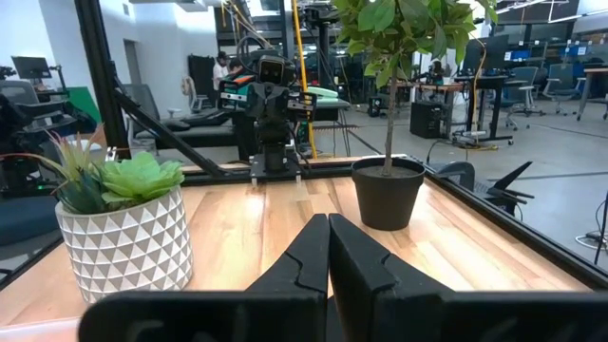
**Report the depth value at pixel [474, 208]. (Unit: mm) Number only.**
573

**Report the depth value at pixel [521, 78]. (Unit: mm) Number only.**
4871

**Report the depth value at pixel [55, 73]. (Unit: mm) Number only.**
3804

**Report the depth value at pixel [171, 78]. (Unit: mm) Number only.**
4650

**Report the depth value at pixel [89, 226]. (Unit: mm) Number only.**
303

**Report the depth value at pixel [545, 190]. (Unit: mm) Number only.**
2695

